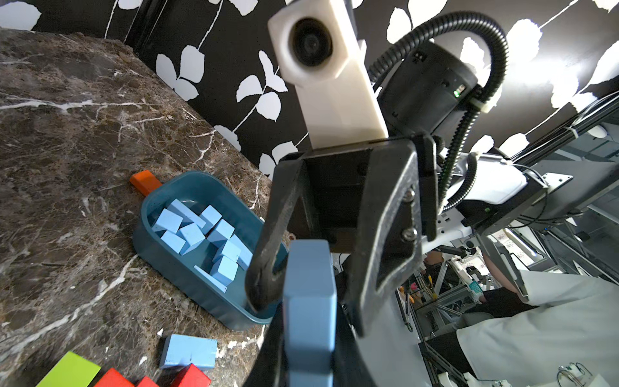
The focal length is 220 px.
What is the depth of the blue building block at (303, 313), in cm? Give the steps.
True size ~ 1.4 cm
Opposite edges: (282, 313), (336, 313)
Size in pixels = 336 - 282 = 54 px
Depth = focal length * true size / size in pixels = 220 * 1.4 / 54 = 5.7 cm
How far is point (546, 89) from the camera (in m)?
0.57
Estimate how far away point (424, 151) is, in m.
0.11
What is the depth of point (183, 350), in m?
0.25
